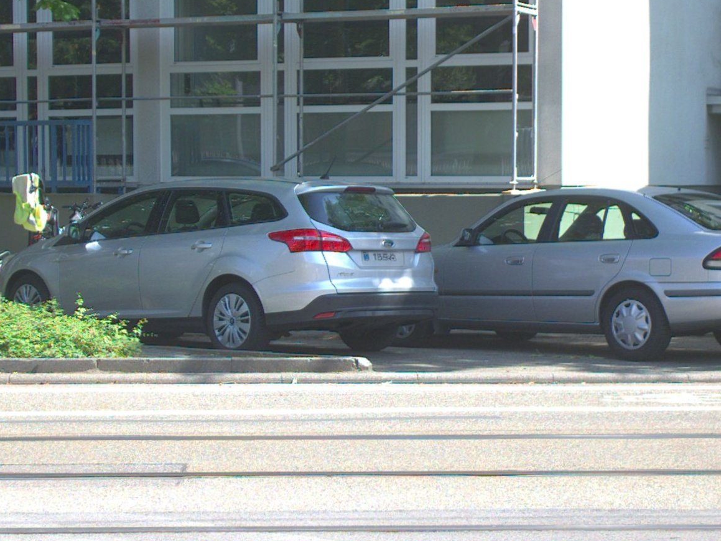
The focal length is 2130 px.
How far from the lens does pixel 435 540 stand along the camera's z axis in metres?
8.76

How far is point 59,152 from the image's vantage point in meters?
28.4

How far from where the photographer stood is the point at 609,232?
18160 mm

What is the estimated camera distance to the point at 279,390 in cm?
1528

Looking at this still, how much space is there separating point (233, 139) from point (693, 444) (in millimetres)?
16518

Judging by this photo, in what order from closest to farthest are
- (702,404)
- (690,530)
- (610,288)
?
1. (690,530)
2. (702,404)
3. (610,288)

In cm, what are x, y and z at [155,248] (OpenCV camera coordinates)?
(-174, -19, 1807)

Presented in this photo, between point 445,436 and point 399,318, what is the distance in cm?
509

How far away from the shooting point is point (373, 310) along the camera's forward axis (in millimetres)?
16929

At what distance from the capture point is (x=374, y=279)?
17.0 m

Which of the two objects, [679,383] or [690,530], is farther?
[679,383]

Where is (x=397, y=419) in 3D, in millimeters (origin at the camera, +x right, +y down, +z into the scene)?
(226, 904, 13029)

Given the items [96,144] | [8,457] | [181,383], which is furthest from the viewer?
[96,144]

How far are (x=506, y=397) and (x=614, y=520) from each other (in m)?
5.69

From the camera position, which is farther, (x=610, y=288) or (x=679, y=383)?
(x=610, y=288)

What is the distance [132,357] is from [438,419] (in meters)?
4.05

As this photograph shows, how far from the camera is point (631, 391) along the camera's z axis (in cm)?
1527

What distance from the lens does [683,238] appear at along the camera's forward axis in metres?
17.2

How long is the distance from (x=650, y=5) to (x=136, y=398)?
14.7 m

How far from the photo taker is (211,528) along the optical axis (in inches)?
355

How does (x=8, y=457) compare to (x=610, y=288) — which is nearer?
(x=8, y=457)

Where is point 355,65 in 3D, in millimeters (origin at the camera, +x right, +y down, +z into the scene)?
(-60, -2541, 26618)

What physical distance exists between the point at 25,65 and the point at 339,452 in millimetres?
23037
